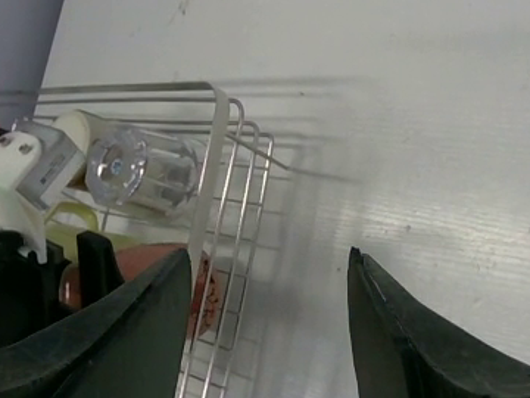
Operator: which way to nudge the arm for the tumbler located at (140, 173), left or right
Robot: Left, judging by the image.
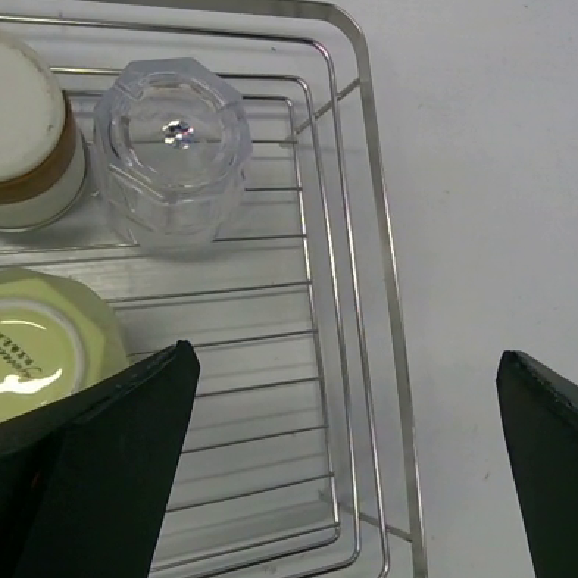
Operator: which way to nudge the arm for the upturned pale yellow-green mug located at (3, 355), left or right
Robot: Left, judging by the image.
